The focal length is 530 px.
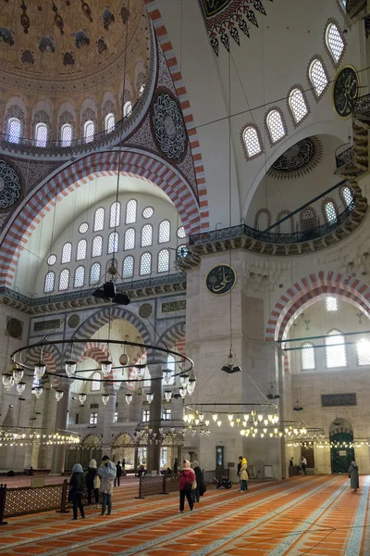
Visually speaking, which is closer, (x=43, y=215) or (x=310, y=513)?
(x=310, y=513)

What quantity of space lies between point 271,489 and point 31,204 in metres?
13.2

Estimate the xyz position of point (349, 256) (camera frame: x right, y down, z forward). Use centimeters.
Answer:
(413, -55, 1343)

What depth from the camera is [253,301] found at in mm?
14305

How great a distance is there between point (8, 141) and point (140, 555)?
17669 mm

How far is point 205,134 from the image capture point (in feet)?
48.9

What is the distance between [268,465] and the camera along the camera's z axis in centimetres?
1312

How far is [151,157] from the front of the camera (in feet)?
56.3

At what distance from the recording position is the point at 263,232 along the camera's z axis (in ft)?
45.9

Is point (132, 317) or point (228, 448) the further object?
point (132, 317)

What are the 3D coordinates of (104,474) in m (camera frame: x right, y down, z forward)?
(-1.09, 2.65, 7.21)

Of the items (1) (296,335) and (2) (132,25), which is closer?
(2) (132,25)

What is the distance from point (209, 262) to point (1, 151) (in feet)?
31.7

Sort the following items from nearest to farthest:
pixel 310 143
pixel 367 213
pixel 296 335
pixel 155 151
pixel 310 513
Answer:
pixel 310 513
pixel 367 213
pixel 310 143
pixel 155 151
pixel 296 335

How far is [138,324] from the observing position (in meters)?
18.3

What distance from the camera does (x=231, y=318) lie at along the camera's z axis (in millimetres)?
13867

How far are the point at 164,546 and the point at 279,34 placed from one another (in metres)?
11.3

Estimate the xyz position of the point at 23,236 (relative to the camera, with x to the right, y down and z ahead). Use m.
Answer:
(-5.91, -1.51, 19.56)

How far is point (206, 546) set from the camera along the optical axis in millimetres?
5059

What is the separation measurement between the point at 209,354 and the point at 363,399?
840cm

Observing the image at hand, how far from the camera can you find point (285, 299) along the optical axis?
1427 centimetres

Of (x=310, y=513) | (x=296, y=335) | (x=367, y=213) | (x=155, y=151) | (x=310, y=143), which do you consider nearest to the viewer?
(x=310, y=513)

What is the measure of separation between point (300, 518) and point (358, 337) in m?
14.2
